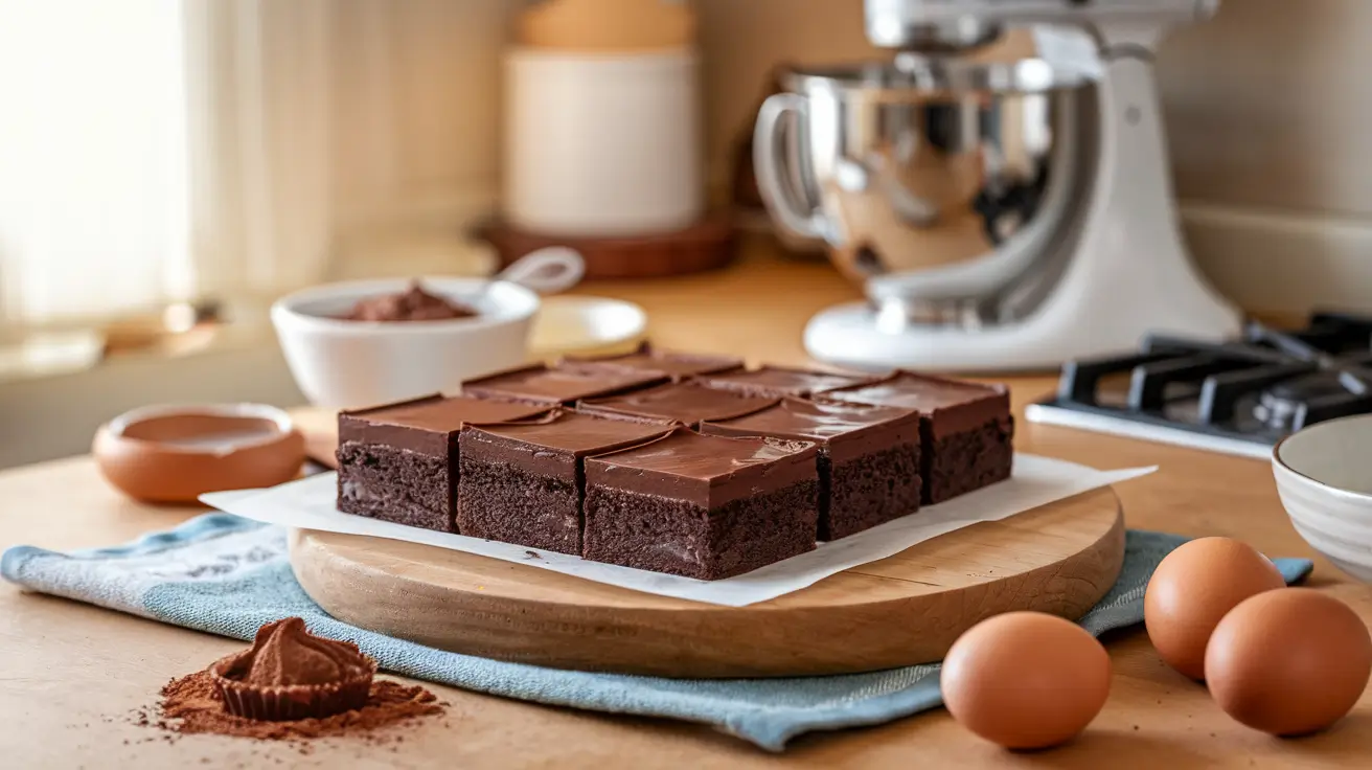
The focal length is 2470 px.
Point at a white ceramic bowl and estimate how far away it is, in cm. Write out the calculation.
Location: (398, 346)
Endpoints: (286, 352), (530, 324)
Span in the image = sqrt((530 - 286)**2 + (352 - 324)**2) = 246 px
Real span ~ 12.6 cm
Distance = focal length * real span / span in the image = 2470 * 12.6 / 246 = 126.5 cm
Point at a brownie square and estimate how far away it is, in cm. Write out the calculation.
Location: (703, 505)
Endpoints: (588, 514), (815, 497)
Span in the image = sqrt((815 - 588)**2 + (514 - 497)**2) = 228 px
Real span ~ 9.2 cm
Distance = focal length * real span / span in the image = 2470 * 9.2 / 228 = 99.7 cm
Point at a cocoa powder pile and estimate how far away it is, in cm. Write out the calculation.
Location: (277, 676)
Endpoints: (140, 714), (431, 692)
Span in the image = sqrt((431 - 140)**2 + (714 - 692)**2) = 292 px
Real span ~ 10.9 cm
Distance = focal length * real span / span in the image = 2470 * 10.9 / 292 = 92.2 cm
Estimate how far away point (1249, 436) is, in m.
1.254
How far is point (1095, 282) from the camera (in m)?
1.461
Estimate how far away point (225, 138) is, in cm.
163.8
